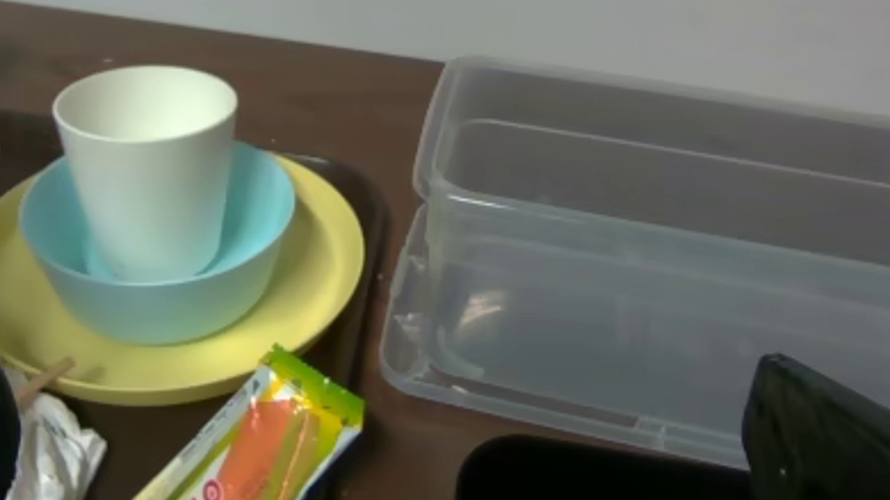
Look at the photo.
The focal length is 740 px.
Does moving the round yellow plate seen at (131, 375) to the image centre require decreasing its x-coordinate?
No.
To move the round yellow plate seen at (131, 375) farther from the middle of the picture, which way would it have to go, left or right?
Left.
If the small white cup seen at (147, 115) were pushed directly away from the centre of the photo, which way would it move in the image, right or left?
Left.
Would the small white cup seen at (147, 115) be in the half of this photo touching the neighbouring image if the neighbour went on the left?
Yes.
